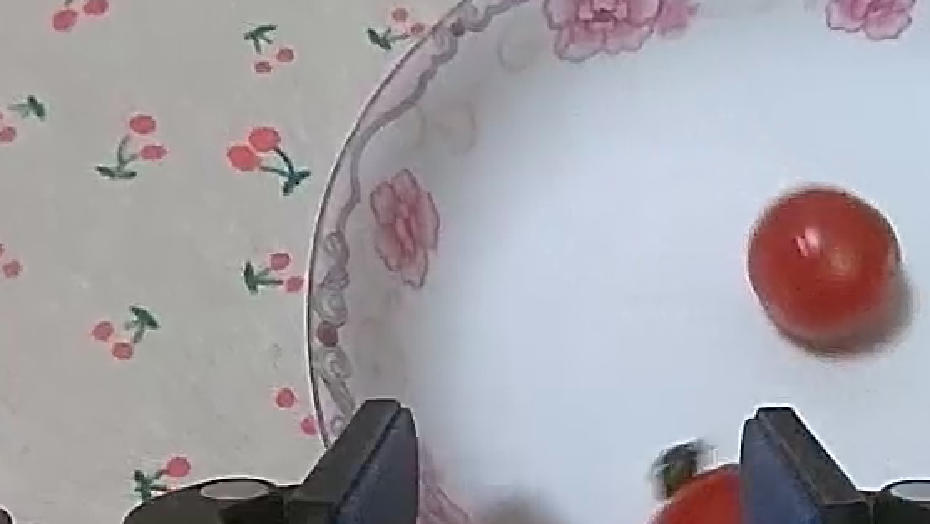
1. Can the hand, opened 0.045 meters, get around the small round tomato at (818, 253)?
yep
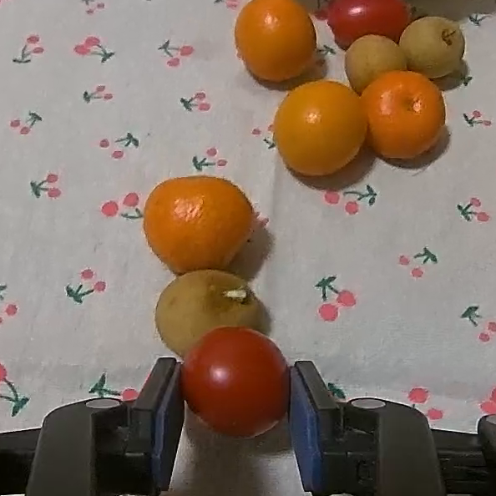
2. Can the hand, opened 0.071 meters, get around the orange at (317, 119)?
yep
